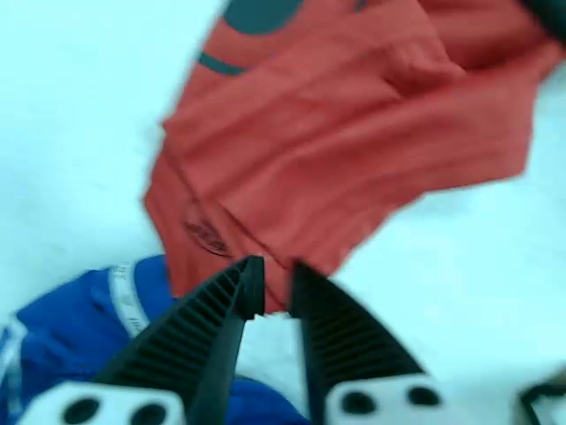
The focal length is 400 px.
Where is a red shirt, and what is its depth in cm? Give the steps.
Location: (354, 133)
Opposite edges: (157, 156), (526, 156)
Size in pixels = 526 - 157 = 369 px
True size ≈ 14.7 cm
Depth = focal length × true size / size in pixels = 400 × 14.7 / 369 = 15.9 cm
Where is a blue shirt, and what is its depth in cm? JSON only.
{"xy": [80, 328], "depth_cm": 20.1}
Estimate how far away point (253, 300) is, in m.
0.125
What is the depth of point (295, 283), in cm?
12.1
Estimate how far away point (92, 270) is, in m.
0.205
